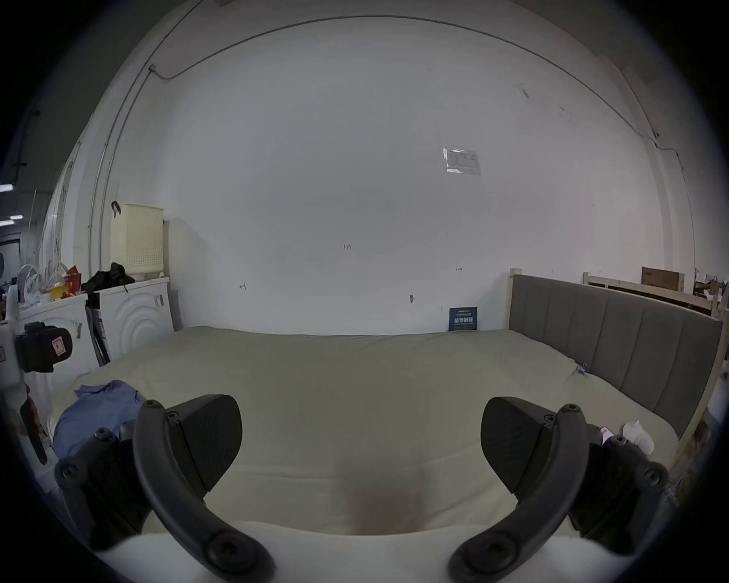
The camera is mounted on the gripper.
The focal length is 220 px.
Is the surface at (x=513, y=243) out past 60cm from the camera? yes
